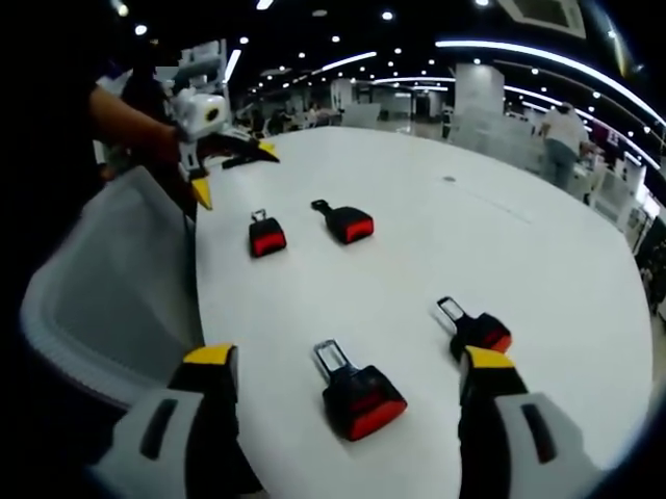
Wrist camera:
Which object has the greater depth, the surface at (x=412, y=313) or the surface at (x=396, y=85)?
=> The surface at (x=396, y=85).
Which object has the greater depth, the surface at (x=340, y=138) or the surface at (x=205, y=281)?
=> The surface at (x=340, y=138).
Which object has the greater depth, the surface at (x=324, y=164) or the surface at (x=249, y=323)?
=> The surface at (x=324, y=164).
Estimate the distance that separates the surface at (x=324, y=164) and the surface at (x=396, y=85). I need it in centimetres.
=> 623.7 centimetres.
What's the depth to the surface at (x=223, y=260) in centimetres?
=> 29.5 centimetres.
Using depth, how far is the surface at (x=249, y=323) from the surface at (x=205, y=281) in centimetres?
=> 11.1 centimetres.
Checking: how far is the surface at (x=412, y=313) from the surface at (x=223, y=260) in centimetres?
=> 26.7 centimetres.
